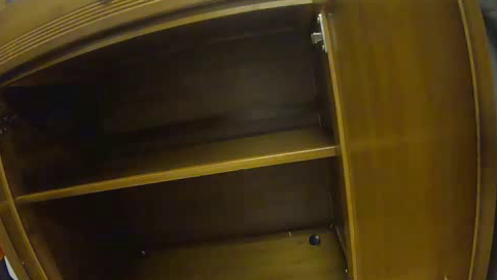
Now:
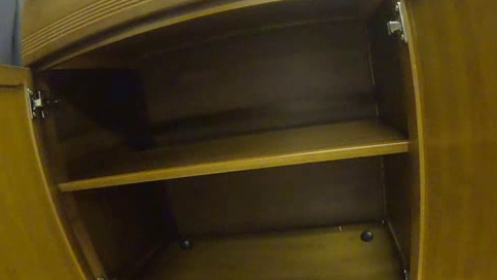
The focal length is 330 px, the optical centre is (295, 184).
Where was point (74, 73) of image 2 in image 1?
[29, 90]
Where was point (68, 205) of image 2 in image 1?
[27, 217]
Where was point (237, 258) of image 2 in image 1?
[190, 265]
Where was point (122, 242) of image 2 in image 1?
[81, 252]
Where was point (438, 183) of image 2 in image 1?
[362, 185]
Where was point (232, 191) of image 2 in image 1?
[184, 201]
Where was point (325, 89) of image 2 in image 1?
[269, 98]
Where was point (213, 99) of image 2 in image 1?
[162, 111]
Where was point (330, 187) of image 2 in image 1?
[278, 194]
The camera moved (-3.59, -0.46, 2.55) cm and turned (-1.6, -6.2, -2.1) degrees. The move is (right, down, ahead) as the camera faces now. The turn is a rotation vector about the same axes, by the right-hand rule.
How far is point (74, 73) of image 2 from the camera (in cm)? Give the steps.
Same point in image 1: (29, 90)
Lens distortion: too large to triangulate
Depth by eye ≈ 45.0 cm
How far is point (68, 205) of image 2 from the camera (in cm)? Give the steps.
Same point in image 1: (27, 217)
Lens distortion: too large to triangulate
Depth by eye ≈ 44.6 cm
